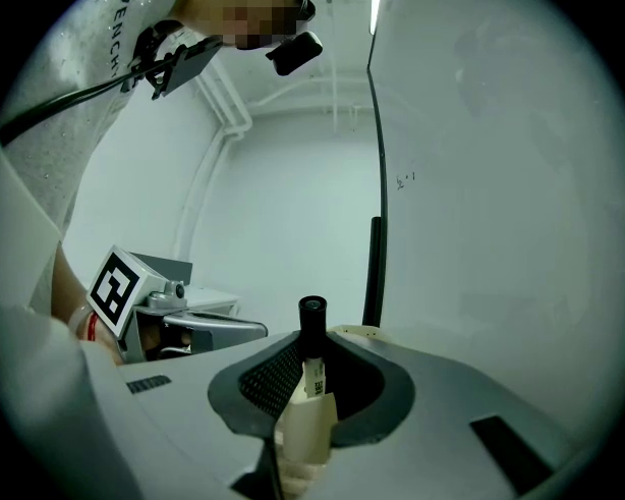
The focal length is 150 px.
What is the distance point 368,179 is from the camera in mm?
1603

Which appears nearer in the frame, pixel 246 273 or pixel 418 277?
pixel 418 277

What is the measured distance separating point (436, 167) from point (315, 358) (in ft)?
0.596

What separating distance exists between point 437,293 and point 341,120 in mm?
2503

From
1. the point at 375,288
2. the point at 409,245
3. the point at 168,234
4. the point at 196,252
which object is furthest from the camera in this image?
the point at 196,252

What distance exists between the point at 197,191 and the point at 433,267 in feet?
7.252

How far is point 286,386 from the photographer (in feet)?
0.243

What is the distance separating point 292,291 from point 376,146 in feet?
6.631

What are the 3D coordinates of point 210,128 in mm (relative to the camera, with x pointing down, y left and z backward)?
(-1589, 1331, -1474)

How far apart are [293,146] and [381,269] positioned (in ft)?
6.913

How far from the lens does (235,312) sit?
1539 millimetres

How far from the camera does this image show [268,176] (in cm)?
173.7

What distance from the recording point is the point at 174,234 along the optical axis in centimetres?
139.1

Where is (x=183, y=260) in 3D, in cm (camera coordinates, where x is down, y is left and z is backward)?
(11.8, 152.7, -150.5)

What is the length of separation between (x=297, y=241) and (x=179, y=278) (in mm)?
1394

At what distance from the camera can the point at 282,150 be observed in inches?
69.91

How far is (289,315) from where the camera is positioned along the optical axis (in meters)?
1.518

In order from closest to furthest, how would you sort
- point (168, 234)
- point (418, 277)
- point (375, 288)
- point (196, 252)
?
1. point (418, 277)
2. point (375, 288)
3. point (168, 234)
4. point (196, 252)

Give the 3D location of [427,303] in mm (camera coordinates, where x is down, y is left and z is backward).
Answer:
(44, -94, -105)

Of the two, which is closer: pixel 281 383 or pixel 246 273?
pixel 281 383

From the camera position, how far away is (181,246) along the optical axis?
4.782 feet

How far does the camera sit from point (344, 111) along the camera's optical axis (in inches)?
67.78
